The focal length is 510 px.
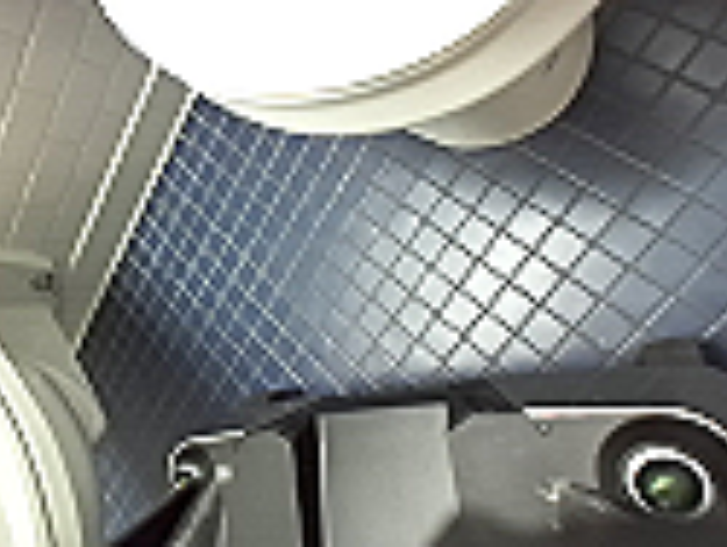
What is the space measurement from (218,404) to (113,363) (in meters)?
0.359

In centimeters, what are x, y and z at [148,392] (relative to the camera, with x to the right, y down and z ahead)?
(-49.3, 27.4, 111.3)

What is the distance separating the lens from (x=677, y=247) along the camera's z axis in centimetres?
65.2

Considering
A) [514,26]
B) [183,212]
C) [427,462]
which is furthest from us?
[183,212]

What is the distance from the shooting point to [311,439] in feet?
2.041

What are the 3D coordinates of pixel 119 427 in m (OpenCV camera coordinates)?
(-0.590, 0.373, 1.165)

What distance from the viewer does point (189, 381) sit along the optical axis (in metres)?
1.049

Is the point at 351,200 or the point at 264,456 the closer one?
the point at 264,456

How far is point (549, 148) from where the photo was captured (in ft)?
2.365

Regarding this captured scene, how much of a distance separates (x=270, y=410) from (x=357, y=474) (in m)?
0.277

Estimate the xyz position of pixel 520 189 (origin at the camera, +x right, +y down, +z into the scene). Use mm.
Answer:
(217, -118, 739)

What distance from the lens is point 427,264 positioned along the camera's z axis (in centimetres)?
80.6

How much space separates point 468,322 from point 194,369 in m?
0.591

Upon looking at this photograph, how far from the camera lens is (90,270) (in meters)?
1.136

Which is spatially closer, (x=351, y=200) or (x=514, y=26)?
(x=514, y=26)

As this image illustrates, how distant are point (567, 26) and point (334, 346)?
24.99 inches

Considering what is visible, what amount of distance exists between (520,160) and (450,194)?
4.24 inches

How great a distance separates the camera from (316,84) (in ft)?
1.192

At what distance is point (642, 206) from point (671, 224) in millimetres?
38

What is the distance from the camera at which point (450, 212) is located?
789 mm

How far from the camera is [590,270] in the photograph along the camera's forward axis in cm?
69.7

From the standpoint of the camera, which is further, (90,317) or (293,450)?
(90,317)

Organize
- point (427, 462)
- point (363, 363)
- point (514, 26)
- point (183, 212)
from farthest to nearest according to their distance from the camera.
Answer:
point (183, 212) > point (363, 363) > point (427, 462) > point (514, 26)
